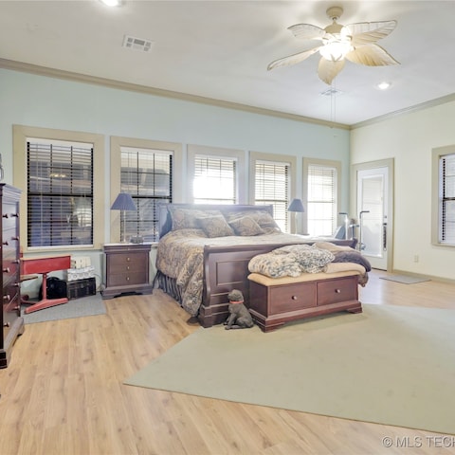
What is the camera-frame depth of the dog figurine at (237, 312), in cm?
331.2
